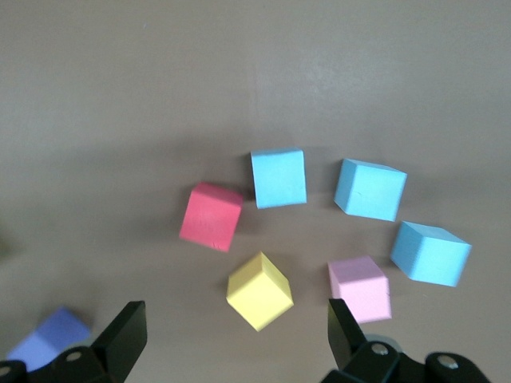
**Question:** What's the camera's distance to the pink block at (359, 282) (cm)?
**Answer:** approx. 38.8cm

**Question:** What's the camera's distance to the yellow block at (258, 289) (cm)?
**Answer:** approx. 38.8cm

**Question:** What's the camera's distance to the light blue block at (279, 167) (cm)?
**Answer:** approx. 35.2cm

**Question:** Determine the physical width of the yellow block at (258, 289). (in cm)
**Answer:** approx. 7.7cm

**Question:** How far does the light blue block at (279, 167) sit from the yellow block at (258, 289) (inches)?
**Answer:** approx. 6.1in

